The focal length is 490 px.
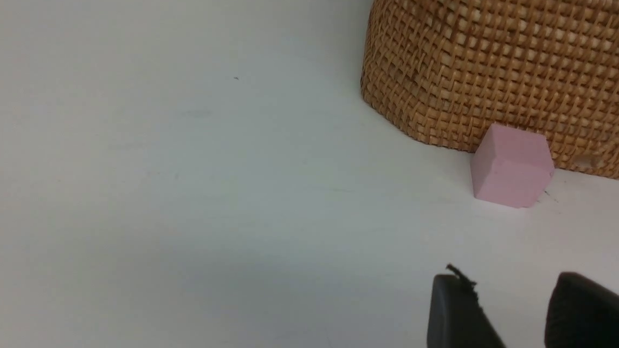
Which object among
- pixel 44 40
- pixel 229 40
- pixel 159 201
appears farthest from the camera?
pixel 229 40

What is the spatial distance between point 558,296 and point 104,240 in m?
0.204

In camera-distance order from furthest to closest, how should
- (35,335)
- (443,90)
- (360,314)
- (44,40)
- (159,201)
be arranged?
(44,40) > (443,90) > (159,201) > (360,314) > (35,335)

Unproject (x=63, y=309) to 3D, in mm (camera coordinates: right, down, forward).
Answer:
(-105, 58, 211)

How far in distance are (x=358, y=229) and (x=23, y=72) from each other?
0.242 metres

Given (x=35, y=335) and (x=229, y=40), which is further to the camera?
(x=229, y=40)

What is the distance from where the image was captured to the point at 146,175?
276mm

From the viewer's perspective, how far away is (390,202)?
0.291 m

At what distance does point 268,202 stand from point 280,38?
190mm

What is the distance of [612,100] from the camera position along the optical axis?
29.9 centimetres

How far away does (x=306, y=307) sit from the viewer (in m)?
0.230

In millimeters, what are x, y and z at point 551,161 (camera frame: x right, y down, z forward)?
(143, -7, 288)

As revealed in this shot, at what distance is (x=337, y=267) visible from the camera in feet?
0.818

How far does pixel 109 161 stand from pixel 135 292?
9.0cm

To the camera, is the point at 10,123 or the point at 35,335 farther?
the point at 10,123

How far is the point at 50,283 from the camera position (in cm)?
22.0

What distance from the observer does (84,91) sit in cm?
32.2

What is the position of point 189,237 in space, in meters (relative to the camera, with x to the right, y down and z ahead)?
(-0.061, 0.033, 0.249)

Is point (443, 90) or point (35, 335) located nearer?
point (35, 335)

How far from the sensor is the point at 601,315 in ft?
0.314

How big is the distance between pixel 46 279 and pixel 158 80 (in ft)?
0.547

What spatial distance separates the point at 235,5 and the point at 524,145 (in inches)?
11.07

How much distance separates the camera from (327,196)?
0.286 m
